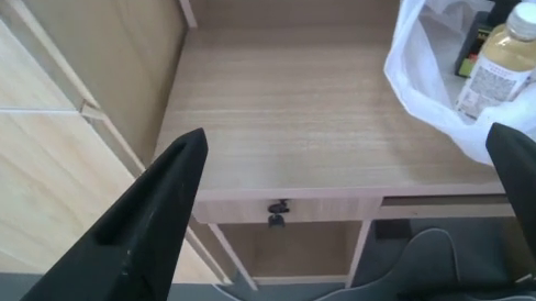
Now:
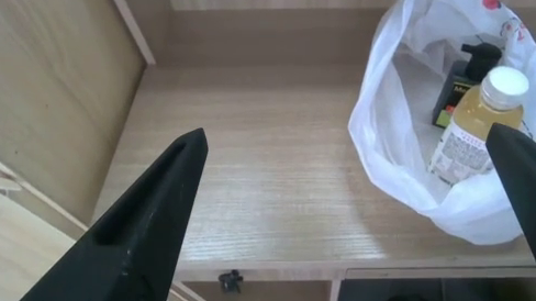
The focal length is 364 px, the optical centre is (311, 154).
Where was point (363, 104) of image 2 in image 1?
[395, 52]
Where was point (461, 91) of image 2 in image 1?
[483, 38]
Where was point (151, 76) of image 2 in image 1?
[193, 37]
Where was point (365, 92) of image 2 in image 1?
[396, 43]
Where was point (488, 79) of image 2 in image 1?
[514, 12]
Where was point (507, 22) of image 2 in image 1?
out of view
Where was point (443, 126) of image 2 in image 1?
[465, 74]
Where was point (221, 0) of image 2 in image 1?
out of view
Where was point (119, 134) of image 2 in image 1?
[168, 88]
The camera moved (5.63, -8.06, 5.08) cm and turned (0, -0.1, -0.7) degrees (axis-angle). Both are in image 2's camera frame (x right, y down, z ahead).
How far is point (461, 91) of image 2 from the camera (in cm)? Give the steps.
In image 1: (483, 38)
Lens distortion: small
Without the rotation = (483, 38) rotated by (0, 0.1, 0.7) degrees = (485, 40)
Parallax in y = 40 - 91 = -51 px
Pixels from centre = 40 - 154 = -114 px
Depth = (focal length · move down - pixels from centre · move ahead) / parallax = (364 · (-8.06) - (-114) · 5.08) / (-51) = (-2933.84 - (-579.12)) / (-51) = -2354.72 / (-51) = 46.2 cm
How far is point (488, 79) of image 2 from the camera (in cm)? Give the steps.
In image 1: (514, 12)
Lens distortion: small
Without the rotation = (514, 12) rotated by (0, 0.1, 0.7) degrees = (517, 14)
Parallax in y = 14 - 79 = -65 px
Pixels from centre = 14 - 154 = -140 px
Depth = (focal length · move down - pixels from centre · move ahead) / parallax = (364 · (-8.06) - (-140) · 5.08) / (-65) = (-2933.84 - (-711.2)) / (-65) = -2222.64 / (-65) = 34.2 cm
